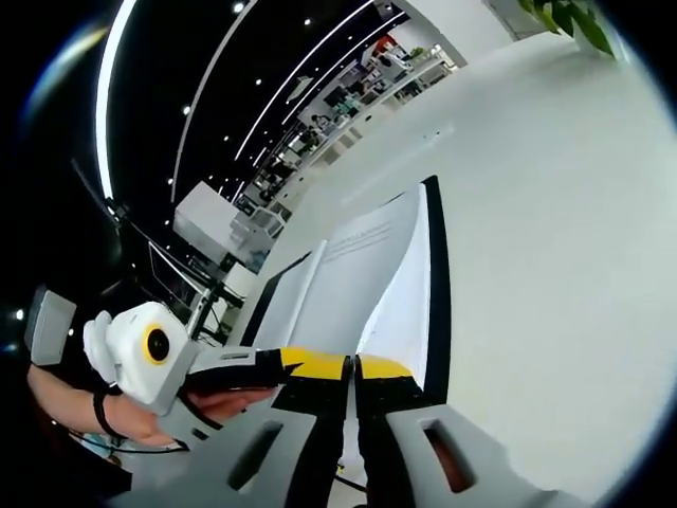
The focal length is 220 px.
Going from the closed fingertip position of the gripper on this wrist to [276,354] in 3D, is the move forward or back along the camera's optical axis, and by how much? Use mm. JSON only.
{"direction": "forward", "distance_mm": 42}

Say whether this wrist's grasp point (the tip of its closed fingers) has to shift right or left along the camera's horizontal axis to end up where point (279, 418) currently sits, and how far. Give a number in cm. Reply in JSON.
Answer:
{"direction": "left", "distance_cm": 2.5}

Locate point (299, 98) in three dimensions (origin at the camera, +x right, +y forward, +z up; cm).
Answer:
(-126.3, 475.2, 424.8)

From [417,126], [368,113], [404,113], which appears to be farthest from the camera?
[368,113]

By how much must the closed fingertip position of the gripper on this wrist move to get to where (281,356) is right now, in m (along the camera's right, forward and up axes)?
(-0.058, 0.040, -0.018)

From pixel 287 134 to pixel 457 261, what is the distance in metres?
6.045

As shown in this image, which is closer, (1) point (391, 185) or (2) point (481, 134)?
(2) point (481, 134)

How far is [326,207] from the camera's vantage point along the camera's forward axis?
1.878 feet

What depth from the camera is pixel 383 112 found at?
1.873 meters

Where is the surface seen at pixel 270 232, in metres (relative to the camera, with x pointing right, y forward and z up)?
(-1.257, 3.484, 0.429)

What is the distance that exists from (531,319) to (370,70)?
5336 mm

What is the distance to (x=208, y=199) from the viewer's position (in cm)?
410.4

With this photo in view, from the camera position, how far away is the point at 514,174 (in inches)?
6.03

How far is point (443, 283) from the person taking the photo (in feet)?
0.515

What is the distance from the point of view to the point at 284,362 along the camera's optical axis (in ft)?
0.531

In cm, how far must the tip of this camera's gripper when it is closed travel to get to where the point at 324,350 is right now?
8.7

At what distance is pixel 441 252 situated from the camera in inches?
6.96

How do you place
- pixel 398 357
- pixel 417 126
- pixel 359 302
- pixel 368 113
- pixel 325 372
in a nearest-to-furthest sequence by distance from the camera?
pixel 325 372
pixel 398 357
pixel 359 302
pixel 417 126
pixel 368 113

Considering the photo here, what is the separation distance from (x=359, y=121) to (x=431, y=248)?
7.536ft

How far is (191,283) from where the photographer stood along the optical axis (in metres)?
0.541

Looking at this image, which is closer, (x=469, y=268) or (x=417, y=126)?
(x=469, y=268)

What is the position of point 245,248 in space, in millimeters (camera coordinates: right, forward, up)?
(-2023, 4141, 208)

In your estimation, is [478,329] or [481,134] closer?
[478,329]

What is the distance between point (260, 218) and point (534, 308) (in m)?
3.612

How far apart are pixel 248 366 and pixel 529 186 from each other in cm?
27.7

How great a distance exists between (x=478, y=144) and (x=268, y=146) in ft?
19.837

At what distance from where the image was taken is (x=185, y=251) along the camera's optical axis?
4250mm
